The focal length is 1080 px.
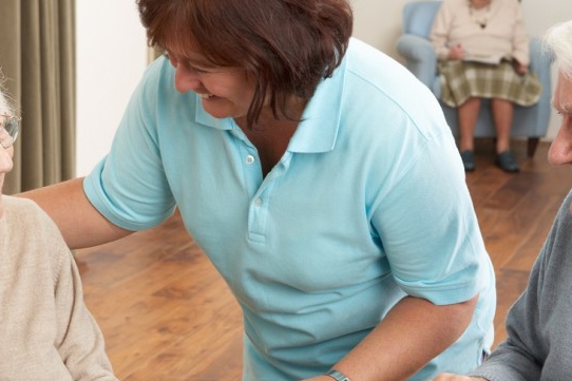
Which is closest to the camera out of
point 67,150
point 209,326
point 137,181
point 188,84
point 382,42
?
point 188,84

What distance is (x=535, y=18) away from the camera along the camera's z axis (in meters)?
8.18

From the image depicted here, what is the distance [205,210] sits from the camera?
1.75 metres

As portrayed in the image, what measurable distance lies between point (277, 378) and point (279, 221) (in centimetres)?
36

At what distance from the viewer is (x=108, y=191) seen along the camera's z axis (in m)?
1.90

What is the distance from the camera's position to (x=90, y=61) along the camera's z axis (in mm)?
5190

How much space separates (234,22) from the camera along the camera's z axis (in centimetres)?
146

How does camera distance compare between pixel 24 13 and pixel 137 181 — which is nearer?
pixel 137 181

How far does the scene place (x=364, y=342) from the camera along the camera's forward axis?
167 centimetres

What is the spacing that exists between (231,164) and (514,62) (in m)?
5.96

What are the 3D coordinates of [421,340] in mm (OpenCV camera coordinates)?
(211, 233, 1686)

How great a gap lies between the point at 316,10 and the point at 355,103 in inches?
8.1

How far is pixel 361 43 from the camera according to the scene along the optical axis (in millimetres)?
1747

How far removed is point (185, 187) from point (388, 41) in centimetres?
697

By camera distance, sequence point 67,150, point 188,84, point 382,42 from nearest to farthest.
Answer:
point 188,84
point 67,150
point 382,42

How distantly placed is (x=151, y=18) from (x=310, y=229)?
0.41 metres

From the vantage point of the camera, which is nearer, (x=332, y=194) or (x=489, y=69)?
(x=332, y=194)

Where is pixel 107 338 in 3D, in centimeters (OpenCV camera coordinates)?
(-64, 52, 384)

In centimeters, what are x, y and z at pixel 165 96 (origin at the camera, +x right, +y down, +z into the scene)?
(-20, -16, 179)

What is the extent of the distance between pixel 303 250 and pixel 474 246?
0.27 metres

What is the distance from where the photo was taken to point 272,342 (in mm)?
1835

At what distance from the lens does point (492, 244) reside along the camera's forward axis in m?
5.31

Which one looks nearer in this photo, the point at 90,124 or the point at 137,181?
the point at 137,181
